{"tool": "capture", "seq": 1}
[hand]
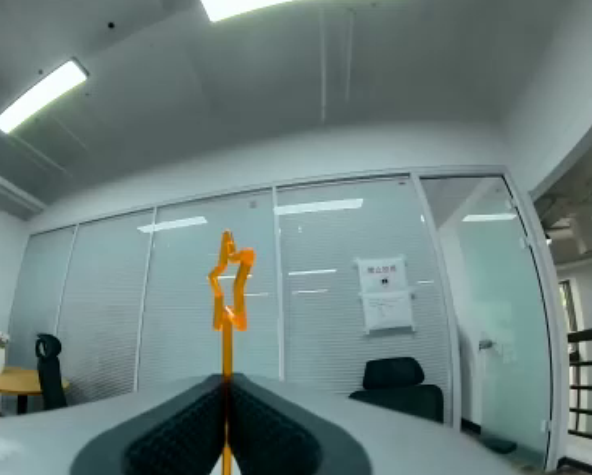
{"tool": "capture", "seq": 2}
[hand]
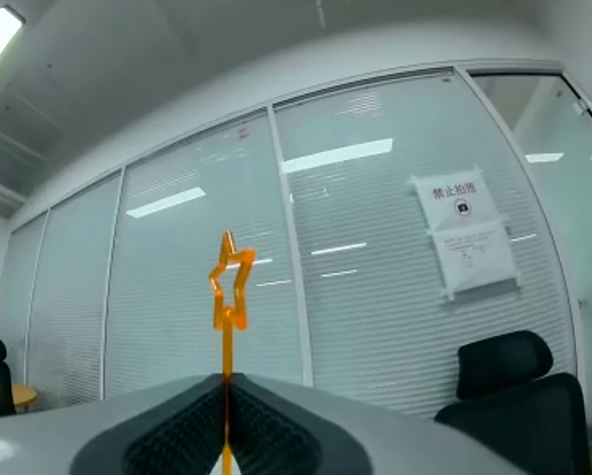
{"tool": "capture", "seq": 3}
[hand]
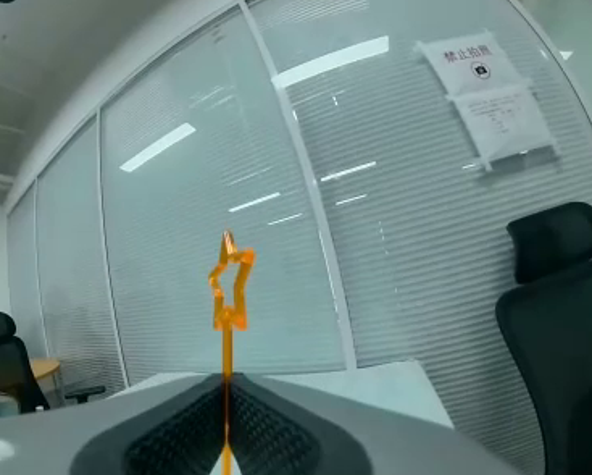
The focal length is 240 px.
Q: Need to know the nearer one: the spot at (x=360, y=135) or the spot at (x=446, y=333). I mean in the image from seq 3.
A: the spot at (x=446, y=333)
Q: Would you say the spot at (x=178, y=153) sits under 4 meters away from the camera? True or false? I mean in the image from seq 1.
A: true
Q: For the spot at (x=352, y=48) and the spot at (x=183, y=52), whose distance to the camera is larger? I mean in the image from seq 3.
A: the spot at (x=183, y=52)
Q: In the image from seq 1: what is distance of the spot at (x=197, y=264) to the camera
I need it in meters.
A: about 1.81 meters
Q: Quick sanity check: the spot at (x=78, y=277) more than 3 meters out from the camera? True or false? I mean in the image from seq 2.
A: false
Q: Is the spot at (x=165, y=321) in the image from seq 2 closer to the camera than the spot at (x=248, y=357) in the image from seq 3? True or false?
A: false
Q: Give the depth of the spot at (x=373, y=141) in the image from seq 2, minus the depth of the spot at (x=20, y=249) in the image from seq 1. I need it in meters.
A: -0.80 meters
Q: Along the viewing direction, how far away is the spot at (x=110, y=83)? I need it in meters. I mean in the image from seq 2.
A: about 1.87 meters
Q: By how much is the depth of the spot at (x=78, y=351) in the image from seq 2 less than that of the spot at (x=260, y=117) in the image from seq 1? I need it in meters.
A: 1.36 meters
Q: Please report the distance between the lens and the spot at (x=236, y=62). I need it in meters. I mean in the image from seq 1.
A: about 2.18 meters
